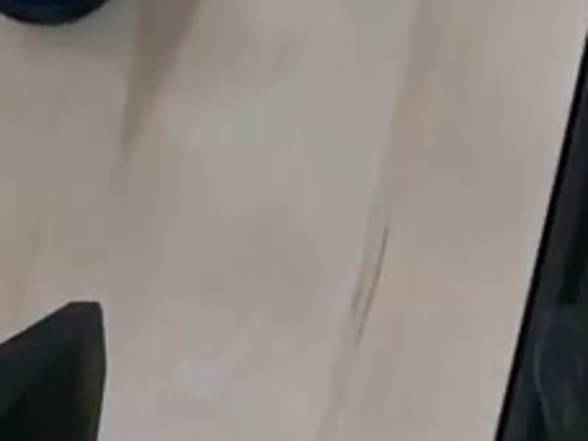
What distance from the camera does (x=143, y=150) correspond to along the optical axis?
0.746 ft

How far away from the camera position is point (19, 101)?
0.723ft

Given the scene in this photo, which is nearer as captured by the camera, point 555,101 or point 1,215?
point 1,215

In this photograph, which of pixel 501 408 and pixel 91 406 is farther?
pixel 501 408

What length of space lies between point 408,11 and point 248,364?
110 millimetres

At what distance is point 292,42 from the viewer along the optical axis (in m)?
0.234

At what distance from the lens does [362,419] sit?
0.798ft

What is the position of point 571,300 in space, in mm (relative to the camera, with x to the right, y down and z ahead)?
(81, 23, 253)

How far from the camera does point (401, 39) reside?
240 mm

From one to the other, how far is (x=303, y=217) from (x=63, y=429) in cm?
15.3

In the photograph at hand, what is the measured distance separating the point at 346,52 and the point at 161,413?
0.374 feet

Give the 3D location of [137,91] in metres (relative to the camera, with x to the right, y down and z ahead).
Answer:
(-0.043, -0.035, 0.226)

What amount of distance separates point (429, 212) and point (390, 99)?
3.4 centimetres

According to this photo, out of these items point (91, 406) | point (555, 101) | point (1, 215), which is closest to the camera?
point (91, 406)

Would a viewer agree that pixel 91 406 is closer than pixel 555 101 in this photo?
Yes

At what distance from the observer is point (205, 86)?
0.230 meters

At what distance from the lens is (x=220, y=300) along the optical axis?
0.767ft

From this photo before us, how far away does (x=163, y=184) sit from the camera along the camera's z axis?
22.9 cm

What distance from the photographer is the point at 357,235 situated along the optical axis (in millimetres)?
240

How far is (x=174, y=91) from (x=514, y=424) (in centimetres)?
13.9

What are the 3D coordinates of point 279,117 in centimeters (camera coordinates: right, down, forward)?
(-0.5, -2.9, 23.4)

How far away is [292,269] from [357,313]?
0.074 ft

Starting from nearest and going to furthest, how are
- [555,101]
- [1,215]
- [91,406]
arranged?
[91,406] → [1,215] → [555,101]
